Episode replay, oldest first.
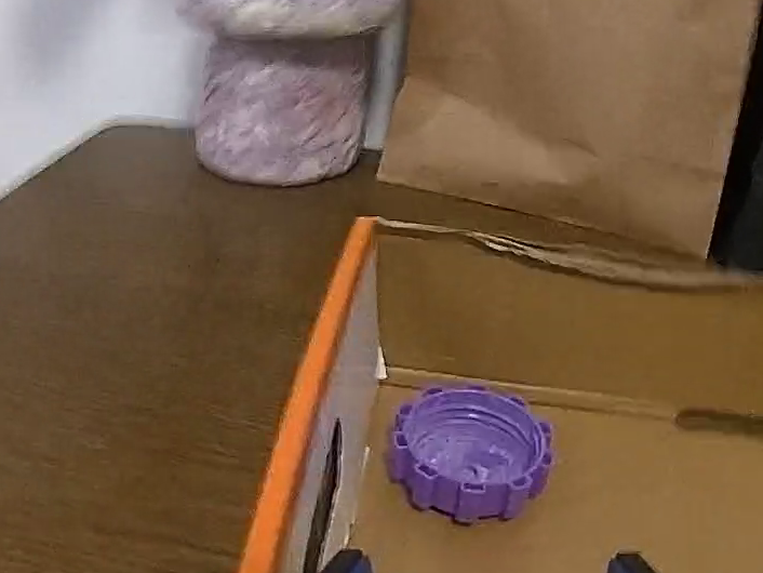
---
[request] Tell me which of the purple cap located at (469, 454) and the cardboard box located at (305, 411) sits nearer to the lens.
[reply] the cardboard box
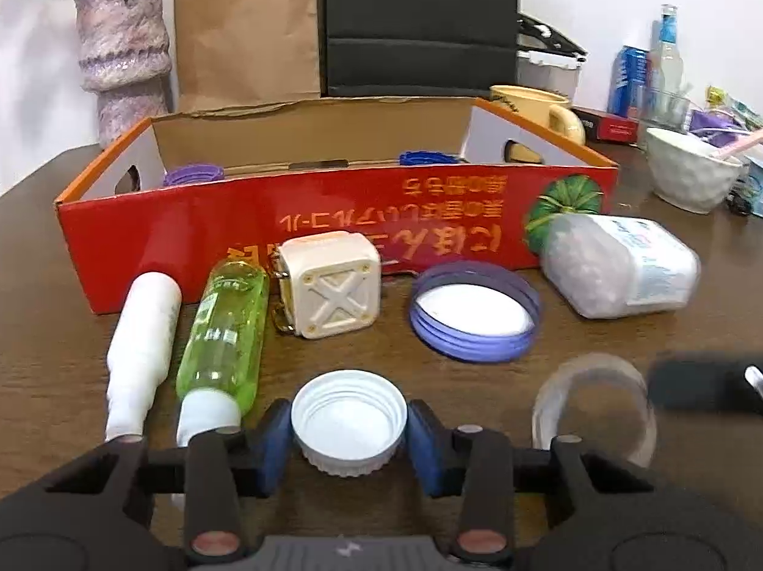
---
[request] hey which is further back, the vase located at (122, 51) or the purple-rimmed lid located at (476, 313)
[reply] the vase
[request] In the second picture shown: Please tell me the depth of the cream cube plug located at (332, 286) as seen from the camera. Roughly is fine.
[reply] 203 mm
